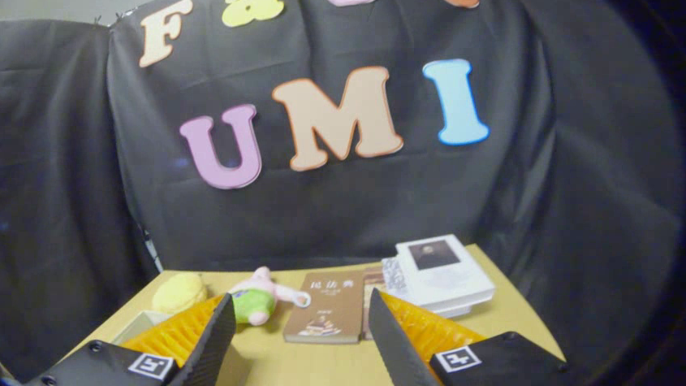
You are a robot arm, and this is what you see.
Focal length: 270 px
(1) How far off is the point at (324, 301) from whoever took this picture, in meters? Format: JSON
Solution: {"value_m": 0.605}
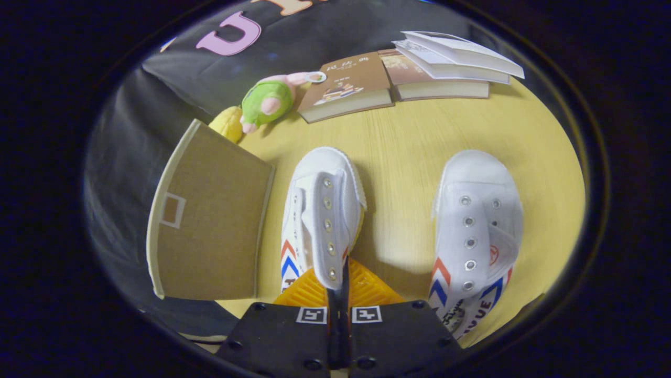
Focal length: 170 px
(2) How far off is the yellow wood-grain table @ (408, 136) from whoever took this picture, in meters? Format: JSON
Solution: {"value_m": 0.200}
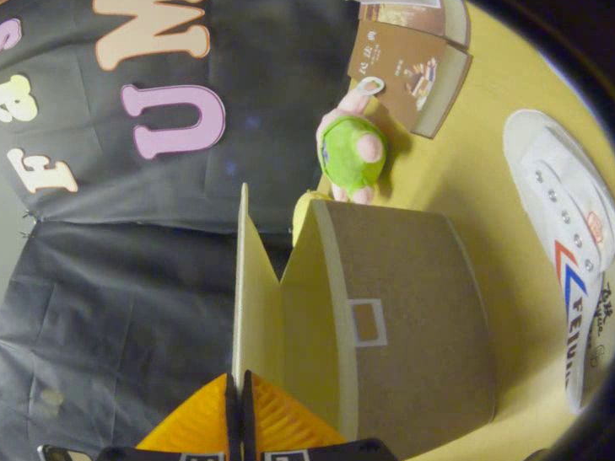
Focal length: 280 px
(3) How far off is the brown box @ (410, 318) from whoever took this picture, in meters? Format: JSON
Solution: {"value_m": 0.194}
